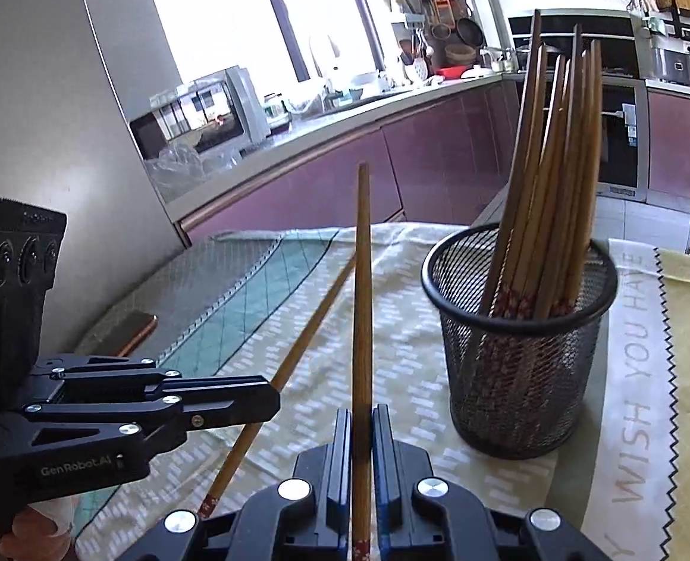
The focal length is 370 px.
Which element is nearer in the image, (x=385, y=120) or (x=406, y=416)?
(x=406, y=416)

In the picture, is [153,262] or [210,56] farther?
[210,56]

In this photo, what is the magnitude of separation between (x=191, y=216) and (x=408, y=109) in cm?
90.0

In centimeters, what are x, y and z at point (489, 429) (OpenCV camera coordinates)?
(7.2, 7.2, 16.0)

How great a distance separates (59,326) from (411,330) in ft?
1.697

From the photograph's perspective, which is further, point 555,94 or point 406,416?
point 406,416

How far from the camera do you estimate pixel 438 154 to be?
1.415 metres

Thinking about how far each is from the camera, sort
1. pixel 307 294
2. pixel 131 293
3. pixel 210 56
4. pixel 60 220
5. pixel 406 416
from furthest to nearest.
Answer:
pixel 210 56
pixel 131 293
pixel 307 294
pixel 406 416
pixel 60 220

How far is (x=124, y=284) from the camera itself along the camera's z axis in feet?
1.697

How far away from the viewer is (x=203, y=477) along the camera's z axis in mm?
209

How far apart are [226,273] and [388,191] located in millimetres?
831

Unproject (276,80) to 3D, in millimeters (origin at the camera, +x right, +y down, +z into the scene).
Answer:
(-334, -991, 1578)

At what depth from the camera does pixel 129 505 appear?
198 mm

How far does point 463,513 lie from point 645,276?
286mm

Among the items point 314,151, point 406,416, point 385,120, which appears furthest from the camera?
point 385,120

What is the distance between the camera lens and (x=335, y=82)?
1.587 m

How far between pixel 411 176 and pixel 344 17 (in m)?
1.420

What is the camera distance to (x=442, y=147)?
4.721 feet

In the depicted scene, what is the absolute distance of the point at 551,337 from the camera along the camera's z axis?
116 mm

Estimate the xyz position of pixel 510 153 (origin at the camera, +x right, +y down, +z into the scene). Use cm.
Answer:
(104.9, -85.0, 209.4)

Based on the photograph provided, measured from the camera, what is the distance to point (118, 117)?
470mm

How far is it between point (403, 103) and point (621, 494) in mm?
1311

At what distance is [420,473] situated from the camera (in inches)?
3.23
